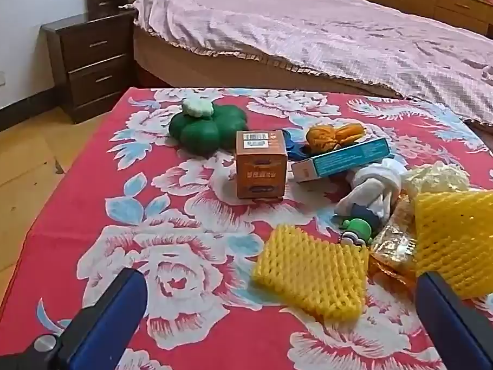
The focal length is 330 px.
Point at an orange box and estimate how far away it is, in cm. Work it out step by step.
Location: (260, 153)
Edges: (261, 131), (261, 198)
Apparent span = 198 - 131 = 67 px
Actual span ≈ 6.1 cm
Depth = focal length * actual span / apparent span = 330 * 6.1 / 67 = 30.0 cm
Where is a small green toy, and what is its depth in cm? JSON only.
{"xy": [203, 126], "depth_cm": 36.0}
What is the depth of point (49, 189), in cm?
107.6
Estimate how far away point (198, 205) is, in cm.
29.7
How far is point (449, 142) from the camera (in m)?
0.44
